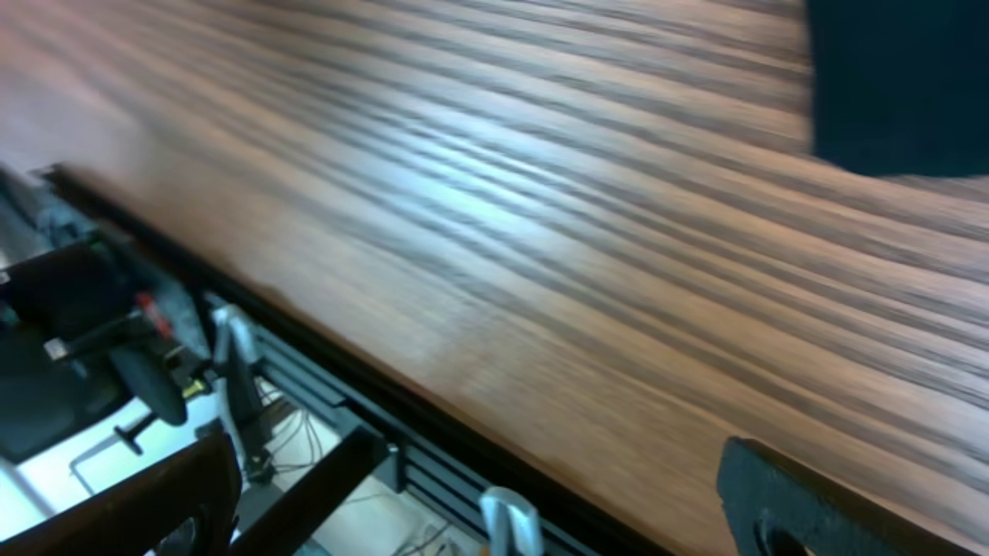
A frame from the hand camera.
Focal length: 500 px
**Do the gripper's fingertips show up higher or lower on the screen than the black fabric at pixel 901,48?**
Lower.

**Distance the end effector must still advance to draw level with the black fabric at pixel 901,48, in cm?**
Approximately 3.4 cm.

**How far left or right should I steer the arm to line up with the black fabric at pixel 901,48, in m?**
Right 0.080 m.

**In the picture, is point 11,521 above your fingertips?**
No.

